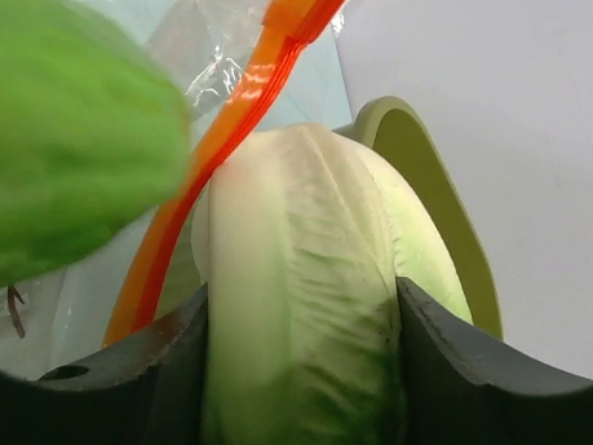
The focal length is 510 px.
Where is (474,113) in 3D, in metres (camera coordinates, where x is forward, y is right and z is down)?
(0.574, 0.207, -0.127)

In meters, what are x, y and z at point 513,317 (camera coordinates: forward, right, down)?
(0.625, 0.272, 0.119)

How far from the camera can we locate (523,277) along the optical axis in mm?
602

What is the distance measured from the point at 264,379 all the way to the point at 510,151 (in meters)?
0.539

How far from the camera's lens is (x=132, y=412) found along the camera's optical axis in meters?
0.063

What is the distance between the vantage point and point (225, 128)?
12.8 centimetres

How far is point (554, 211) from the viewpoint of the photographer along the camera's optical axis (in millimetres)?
560

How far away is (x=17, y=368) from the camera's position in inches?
10.31

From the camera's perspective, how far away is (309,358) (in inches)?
4.04

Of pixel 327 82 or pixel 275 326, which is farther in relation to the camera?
pixel 327 82

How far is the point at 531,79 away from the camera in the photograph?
530 mm

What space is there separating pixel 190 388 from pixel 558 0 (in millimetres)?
557

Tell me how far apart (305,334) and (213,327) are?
0.019 meters

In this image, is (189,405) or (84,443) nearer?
(84,443)

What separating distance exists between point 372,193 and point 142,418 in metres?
0.081

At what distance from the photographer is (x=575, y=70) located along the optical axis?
1.661ft

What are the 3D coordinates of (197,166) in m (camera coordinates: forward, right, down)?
(0.130, -0.025, -0.014)

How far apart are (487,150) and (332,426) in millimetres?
541

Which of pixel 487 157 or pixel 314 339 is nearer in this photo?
pixel 314 339

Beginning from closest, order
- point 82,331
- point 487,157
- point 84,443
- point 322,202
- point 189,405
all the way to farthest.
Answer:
point 84,443
point 189,405
point 322,202
point 82,331
point 487,157

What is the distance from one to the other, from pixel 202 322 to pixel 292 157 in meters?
0.048

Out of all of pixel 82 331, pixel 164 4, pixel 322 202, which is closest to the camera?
pixel 322 202

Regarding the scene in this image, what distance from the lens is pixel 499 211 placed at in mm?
593
